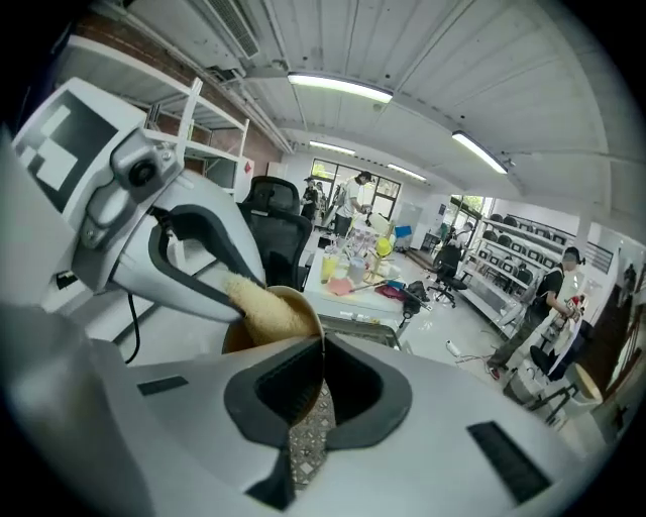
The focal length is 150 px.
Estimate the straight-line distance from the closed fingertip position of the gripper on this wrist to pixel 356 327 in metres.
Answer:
0.574

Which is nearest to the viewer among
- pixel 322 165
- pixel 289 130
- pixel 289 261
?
pixel 289 261

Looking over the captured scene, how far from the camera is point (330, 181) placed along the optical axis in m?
4.316

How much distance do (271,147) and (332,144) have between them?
1697 mm

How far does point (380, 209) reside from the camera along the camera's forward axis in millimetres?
4524

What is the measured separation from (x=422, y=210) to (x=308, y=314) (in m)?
5.660

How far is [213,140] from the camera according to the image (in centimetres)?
155.3

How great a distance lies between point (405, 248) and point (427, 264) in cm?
104.0

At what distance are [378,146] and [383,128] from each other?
70.4 cm

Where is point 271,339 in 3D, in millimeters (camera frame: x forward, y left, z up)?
(105, 40, -61)

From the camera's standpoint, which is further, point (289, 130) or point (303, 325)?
point (289, 130)

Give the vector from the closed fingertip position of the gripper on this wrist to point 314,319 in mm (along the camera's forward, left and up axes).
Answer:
(13, 1, 4)

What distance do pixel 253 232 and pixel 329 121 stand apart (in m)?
3.322

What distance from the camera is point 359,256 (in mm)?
911

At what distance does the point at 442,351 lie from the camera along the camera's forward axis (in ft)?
4.138

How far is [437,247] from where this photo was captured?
445.3cm

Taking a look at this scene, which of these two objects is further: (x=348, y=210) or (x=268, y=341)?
(x=348, y=210)

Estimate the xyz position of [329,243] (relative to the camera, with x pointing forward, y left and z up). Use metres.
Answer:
(1.022, -0.038, 0.102)

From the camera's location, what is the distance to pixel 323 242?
107.4cm

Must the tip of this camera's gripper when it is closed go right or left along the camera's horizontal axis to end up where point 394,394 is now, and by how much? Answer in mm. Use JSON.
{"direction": "right", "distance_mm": 32}

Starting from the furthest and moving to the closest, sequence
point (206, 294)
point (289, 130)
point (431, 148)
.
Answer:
point (289, 130) > point (431, 148) > point (206, 294)

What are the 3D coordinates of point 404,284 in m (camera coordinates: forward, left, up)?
(0.629, -0.356, -0.112)

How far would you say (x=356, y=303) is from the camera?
1.971 feet

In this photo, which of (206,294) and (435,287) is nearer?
(206,294)

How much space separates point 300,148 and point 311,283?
4.850 meters

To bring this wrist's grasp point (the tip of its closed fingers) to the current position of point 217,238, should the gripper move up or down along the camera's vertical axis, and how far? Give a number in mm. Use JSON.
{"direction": "up", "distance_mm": 68}

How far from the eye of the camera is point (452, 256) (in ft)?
7.756
